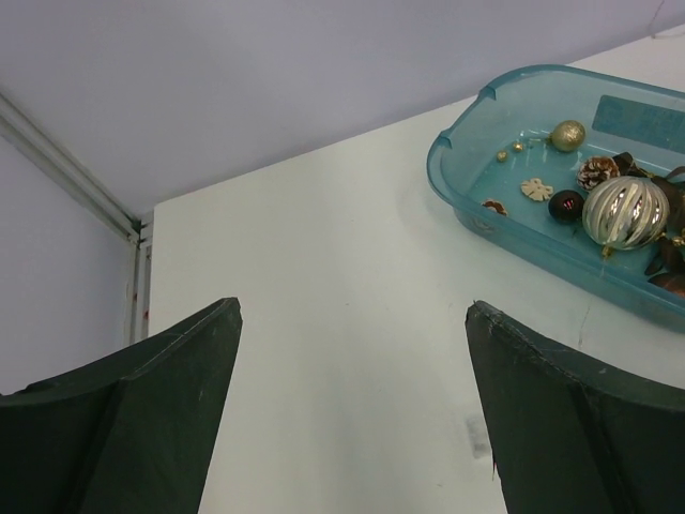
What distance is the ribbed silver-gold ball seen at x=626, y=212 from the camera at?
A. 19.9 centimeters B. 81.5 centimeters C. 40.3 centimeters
C

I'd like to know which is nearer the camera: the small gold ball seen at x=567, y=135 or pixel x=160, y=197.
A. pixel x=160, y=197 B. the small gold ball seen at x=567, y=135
B

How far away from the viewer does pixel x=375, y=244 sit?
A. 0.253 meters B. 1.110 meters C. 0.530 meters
C

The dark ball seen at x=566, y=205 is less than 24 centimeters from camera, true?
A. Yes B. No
B

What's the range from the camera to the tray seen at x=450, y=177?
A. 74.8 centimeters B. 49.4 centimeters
B

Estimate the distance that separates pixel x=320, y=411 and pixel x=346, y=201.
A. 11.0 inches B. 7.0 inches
A

